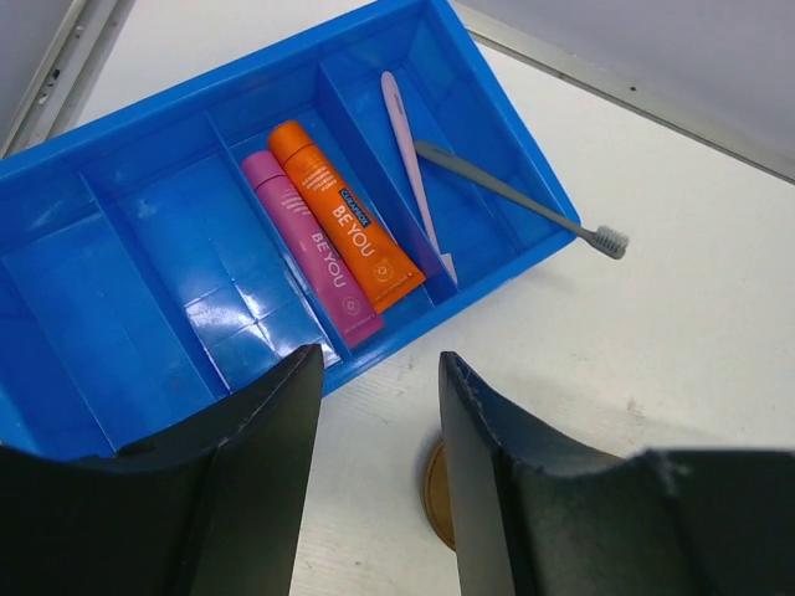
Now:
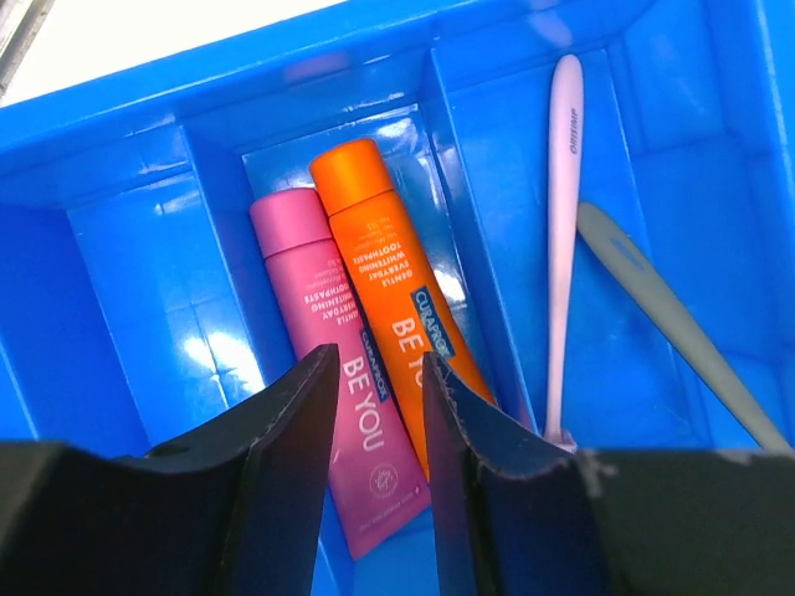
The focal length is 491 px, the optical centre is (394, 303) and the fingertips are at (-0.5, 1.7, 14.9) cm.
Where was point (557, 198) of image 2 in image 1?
[400, 137]
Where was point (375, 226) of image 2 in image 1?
[311, 159]
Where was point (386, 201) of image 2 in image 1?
[313, 147]
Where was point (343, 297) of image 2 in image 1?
[301, 202]
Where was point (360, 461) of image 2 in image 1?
[335, 293]
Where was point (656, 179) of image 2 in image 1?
[444, 116]
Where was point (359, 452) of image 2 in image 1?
[333, 287]
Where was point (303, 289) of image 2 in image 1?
[280, 198]
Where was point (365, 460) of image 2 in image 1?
[337, 292]
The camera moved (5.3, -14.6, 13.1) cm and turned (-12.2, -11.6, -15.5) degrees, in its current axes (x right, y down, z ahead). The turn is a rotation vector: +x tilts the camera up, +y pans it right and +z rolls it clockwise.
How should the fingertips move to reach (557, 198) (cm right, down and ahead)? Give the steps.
Same point in image 1: (400, 137)
Lens distortion: small
Without the rotation = (400, 137) rotated by (12.2, 11.6, 15.5) degrees = (573, 26)
Disparity in y = 26 - 198 = -172 px
Pixels from centre = 26 - 303 = -277 px
Depth = (focal length * move down - pixels from centre * move ahead) / disparity = (491 * (-14.6) - (-277) * 13.1) / (-172) = (-7168.6 - (-3628.7)) / (-172) = -3539.9 / (-172) = 20.6 cm
Right of the camera = (x - centre x) * depth / focal length = (557 - 394) * 20.6 / 491 = 6.8 cm
Down from the camera = (y - centre y) * depth / focal length = (198 - 303) * 20.6 / 491 = -4.4 cm
Offset = (right, down, depth) - fingertips = (6.8, -4.4, 20.6) - (-0.5, 1.7, 14.9) = (7.3, -6.1, 5.7) cm
Between the fingers? no
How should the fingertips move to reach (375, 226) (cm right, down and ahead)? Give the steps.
Same point in image 1: (311, 159)
Lens distortion: small
Without the rotation = (311, 159) rotated by (12.2, 11.6, 15.5) degrees = (467, 33)
Disparity in y = 33 - 226 = -193 px
Pixels from centre = 33 - 303 = -270 px
Depth = (focal length * move down - pixels from centre * move ahead) / disparity = (491 * (-14.6) - (-270) * 13.1) / (-193) = (-7168.6 - (-3537)) / (-193) = -3631.6 / (-193) = 18.8 cm
Right of the camera = (x - centre x) * depth / focal length = (375 - 394) * 18.8 / 491 = -0.7 cm
Down from the camera = (y - centre y) * depth / focal length = (226 - 303) * 18.8 / 491 = -2.9 cm
Offset = (right, down, depth) - fingertips = (-0.7, -2.9, 18.8) - (-0.5, 1.7, 14.9) = (-0.2, -4.6, 3.9) cm
Between the fingers? no
